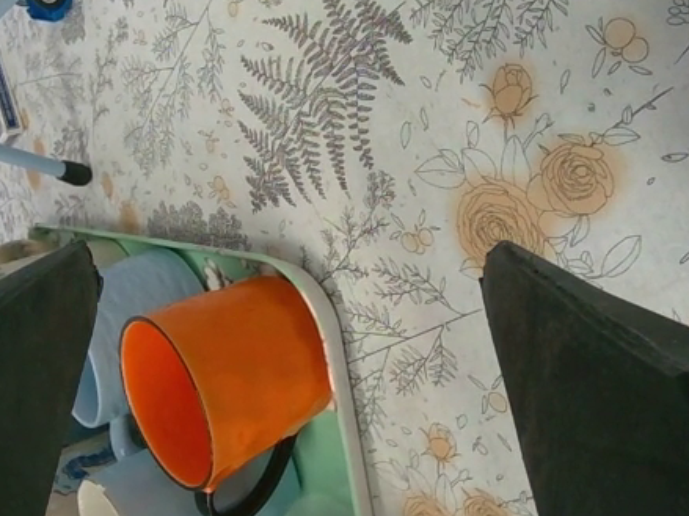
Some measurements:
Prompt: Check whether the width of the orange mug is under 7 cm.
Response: no

